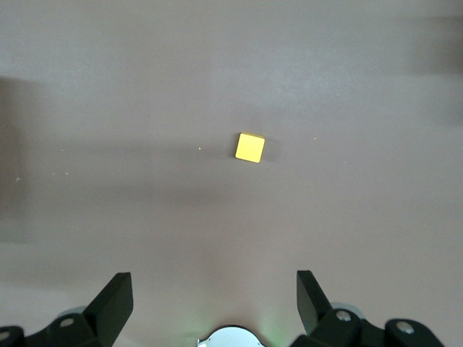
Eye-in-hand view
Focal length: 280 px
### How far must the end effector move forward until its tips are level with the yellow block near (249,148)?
15.7 inches ahead.

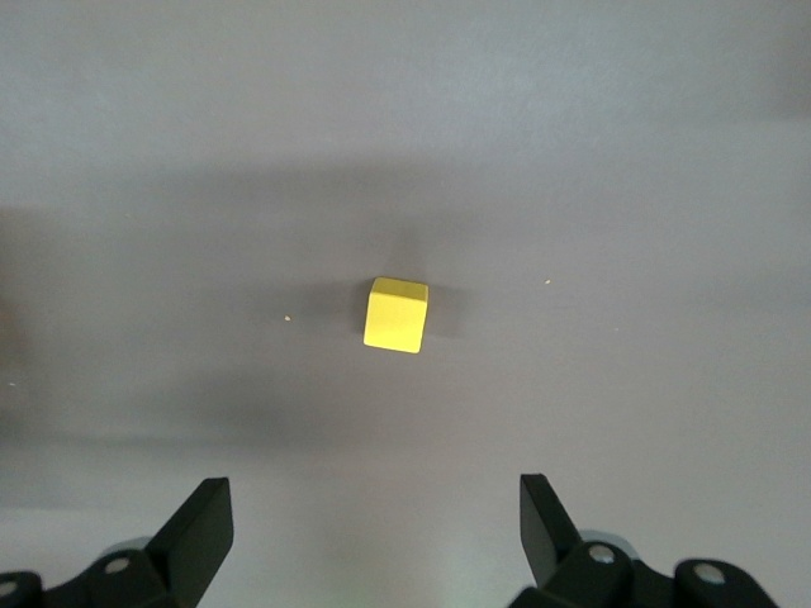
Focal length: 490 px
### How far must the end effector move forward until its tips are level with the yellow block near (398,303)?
10.0 inches ahead.

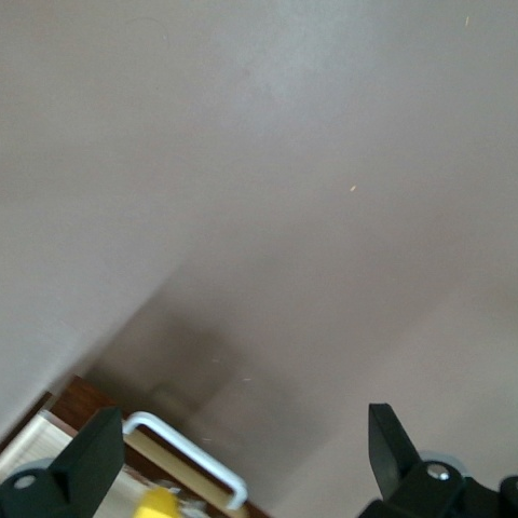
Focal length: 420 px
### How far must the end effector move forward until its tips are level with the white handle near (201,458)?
11.6 inches ahead.

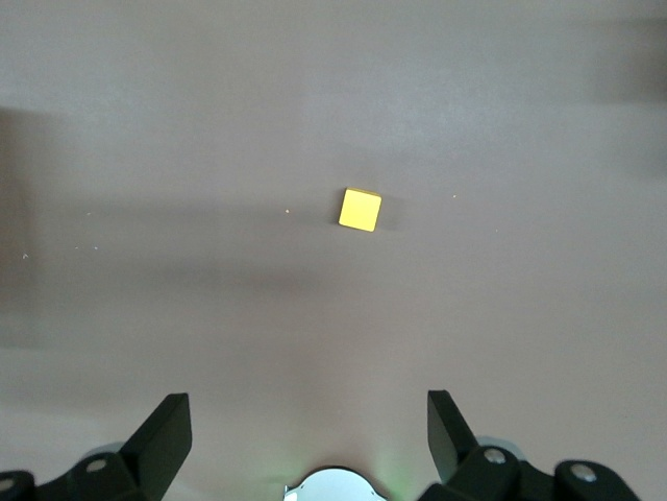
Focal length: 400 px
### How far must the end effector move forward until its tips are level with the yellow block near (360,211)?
15.7 inches ahead.

